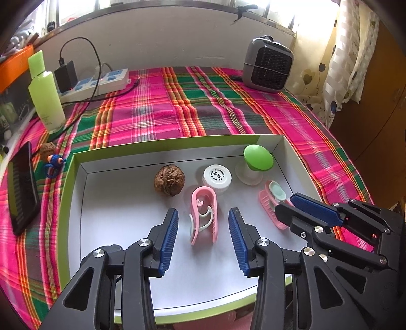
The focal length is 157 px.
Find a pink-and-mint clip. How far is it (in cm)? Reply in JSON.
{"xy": [273, 200], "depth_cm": 13.8}
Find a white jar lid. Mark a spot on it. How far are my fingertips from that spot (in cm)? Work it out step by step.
Where the fingertips would meet: pixel (202, 213), depth ~ 13.1 cm
White jar lid: pixel (217, 176), depth ~ 14.3 cm
Forward = object depth - fingertip depth = 14.3 - 13.1 = 1.2 cm
Right of the fingertips ~ 1.4 cm
Down from the fingertips ~ -3.1 cm
Total distance = sqrt(forward**2 + right**2 + down**2) = sqrt(1.2**2 + 1.4**2 + (-3.1)**2) = 3.6 cm
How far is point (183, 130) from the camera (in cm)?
20.1
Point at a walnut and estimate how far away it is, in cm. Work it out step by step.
Pixel: (169, 179)
Edge pixels: (161, 194), (177, 166)
Size in pixels = sqrt((177 - 161)**2 + (194 - 166)**2) = 32 px
Real size ~ 2.9 cm
Distance from the camera = focal length * real size / size in pixels = 157 * 2.9 / 32 = 14.2 cm
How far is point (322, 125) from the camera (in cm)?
29.9
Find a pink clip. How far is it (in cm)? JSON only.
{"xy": [204, 214], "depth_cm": 12.5}
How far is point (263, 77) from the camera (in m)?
0.292
